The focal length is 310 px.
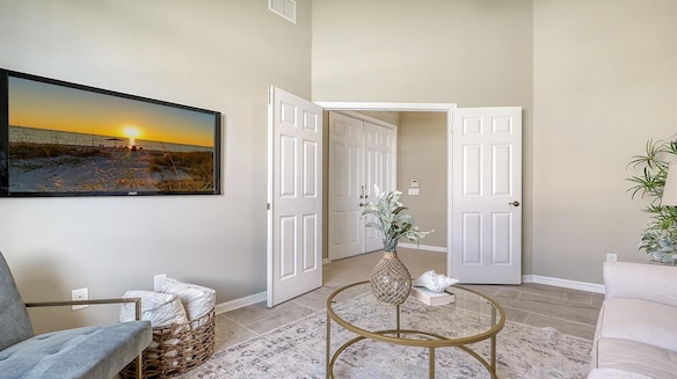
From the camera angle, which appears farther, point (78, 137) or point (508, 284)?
point (508, 284)

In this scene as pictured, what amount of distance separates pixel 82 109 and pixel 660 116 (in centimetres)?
462

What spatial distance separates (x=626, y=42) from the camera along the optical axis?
2967 mm

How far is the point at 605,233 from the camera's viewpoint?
10.00 feet

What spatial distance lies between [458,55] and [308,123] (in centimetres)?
183

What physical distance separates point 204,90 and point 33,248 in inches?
59.0

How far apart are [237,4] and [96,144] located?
5.40ft

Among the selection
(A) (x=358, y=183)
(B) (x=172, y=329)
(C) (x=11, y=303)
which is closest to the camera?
(C) (x=11, y=303)

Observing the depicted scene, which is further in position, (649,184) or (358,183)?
(358,183)

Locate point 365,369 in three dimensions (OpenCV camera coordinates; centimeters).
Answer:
(16, 103, 177)

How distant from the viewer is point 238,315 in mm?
2568

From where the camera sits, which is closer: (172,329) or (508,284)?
(172,329)

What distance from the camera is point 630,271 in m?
1.58

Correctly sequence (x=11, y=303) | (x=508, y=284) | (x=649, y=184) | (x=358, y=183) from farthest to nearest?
(x=358, y=183)
(x=508, y=284)
(x=649, y=184)
(x=11, y=303)

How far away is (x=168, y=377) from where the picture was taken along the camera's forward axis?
1707 millimetres

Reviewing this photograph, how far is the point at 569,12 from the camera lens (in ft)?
10.6

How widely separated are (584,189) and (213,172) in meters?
3.61

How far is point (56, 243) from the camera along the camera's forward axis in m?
1.89

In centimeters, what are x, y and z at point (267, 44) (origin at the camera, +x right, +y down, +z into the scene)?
(-66, -136, 298)

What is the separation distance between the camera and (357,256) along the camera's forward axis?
16.5 feet

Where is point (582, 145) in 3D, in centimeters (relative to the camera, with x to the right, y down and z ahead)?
(253, -46, 317)

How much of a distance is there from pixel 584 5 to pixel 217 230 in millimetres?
4196

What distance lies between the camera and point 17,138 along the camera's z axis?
5.77 ft
